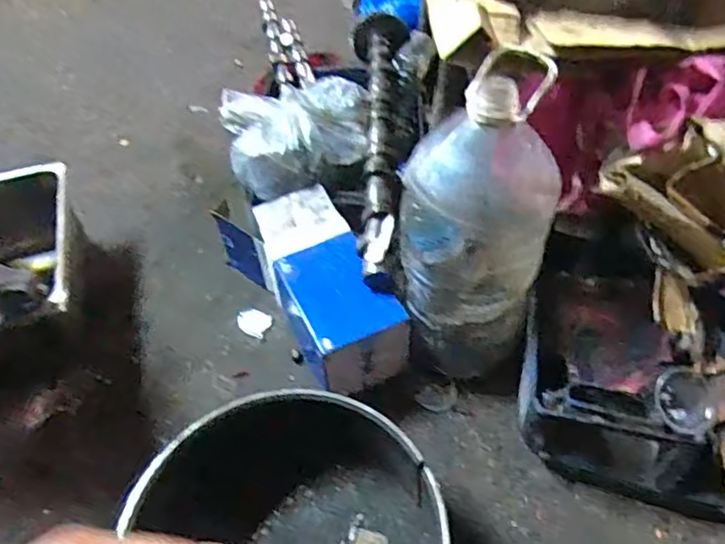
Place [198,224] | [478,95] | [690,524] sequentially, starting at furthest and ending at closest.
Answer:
[198,224] > [690,524] > [478,95]

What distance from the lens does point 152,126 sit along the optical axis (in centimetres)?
130.2

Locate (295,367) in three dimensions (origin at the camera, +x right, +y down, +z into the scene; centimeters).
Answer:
(-9.7, 13.8, 89.4)

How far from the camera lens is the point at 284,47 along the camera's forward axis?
1.161 meters

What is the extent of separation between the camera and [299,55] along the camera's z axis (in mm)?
1154

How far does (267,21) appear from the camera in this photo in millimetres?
1174

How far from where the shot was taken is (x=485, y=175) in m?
0.624

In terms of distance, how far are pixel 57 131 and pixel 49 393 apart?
2.372ft

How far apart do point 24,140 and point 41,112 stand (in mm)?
101

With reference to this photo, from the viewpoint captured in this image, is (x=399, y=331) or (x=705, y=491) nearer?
(x=705, y=491)

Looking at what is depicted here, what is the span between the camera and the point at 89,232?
104.9cm

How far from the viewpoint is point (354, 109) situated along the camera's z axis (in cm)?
96.4

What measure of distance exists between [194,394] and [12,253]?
0.417m

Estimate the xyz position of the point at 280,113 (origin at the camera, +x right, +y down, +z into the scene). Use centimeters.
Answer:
(-12.2, -23.8, 92.7)

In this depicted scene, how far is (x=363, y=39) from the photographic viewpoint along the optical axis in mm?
1131

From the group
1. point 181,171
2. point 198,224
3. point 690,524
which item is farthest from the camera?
point 181,171

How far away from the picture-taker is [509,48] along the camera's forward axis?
62.8cm

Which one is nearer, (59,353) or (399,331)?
(399,331)

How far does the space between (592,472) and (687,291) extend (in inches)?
9.26

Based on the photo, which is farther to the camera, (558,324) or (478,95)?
(558,324)

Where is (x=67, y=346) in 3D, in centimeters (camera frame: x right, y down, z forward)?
(-48.6, 12.3, 101.7)

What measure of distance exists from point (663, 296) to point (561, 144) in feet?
0.729

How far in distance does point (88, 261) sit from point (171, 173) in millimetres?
267
